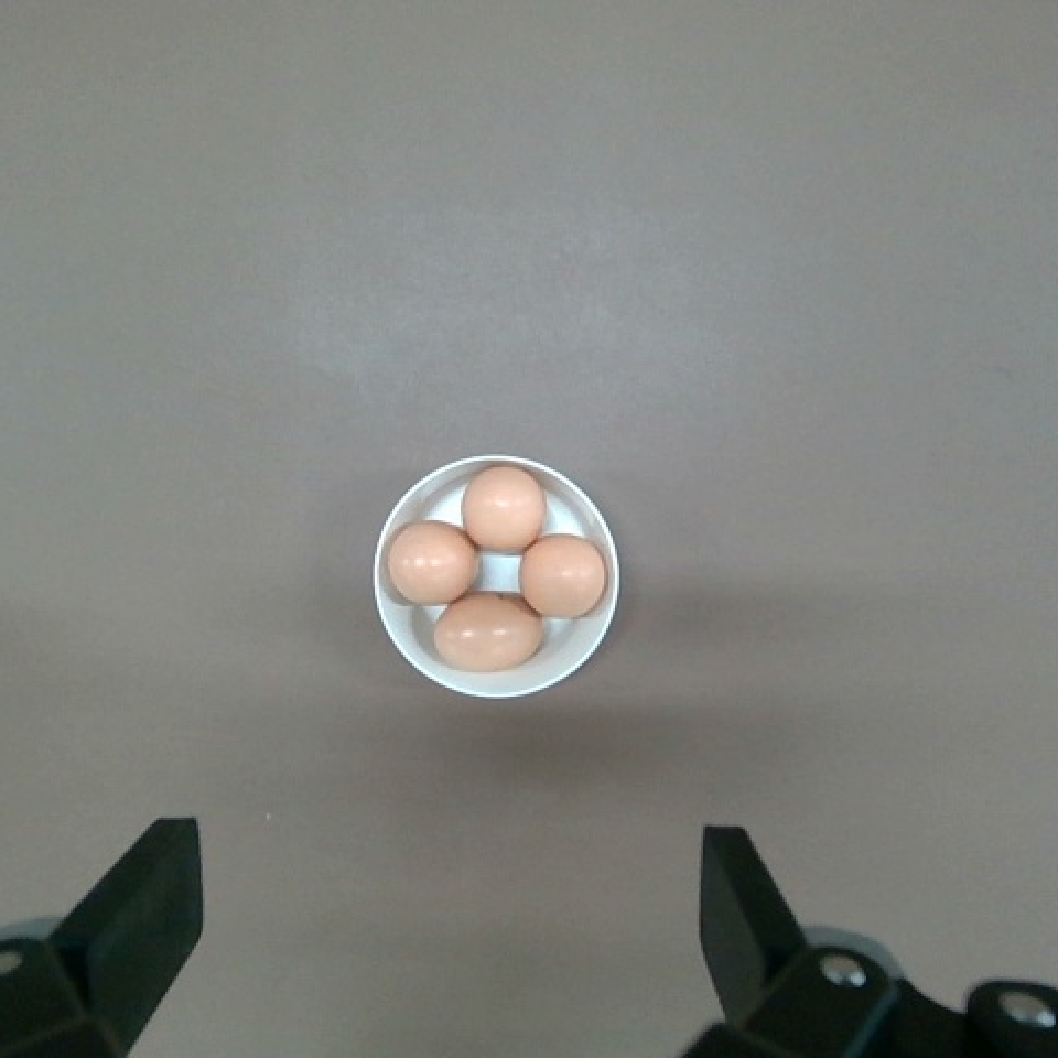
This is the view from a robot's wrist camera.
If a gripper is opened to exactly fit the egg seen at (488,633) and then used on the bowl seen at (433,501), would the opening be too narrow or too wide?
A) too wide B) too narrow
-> B) too narrow
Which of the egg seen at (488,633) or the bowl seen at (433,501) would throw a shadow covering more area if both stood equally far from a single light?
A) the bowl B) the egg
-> A) the bowl
